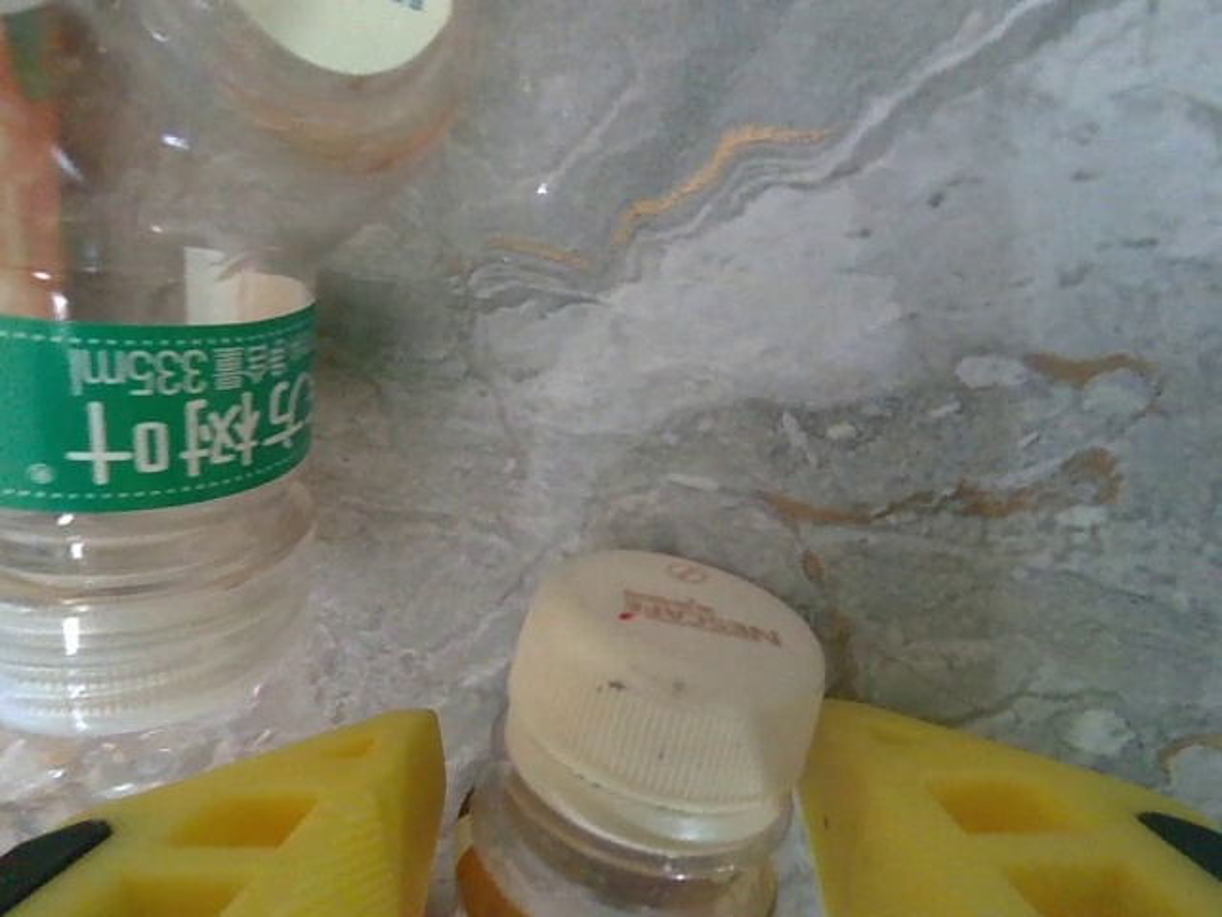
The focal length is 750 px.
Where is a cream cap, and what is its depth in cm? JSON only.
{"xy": [669, 682], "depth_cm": 6.9}
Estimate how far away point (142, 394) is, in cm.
6.9
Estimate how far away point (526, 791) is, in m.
0.077
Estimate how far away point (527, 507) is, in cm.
10.2
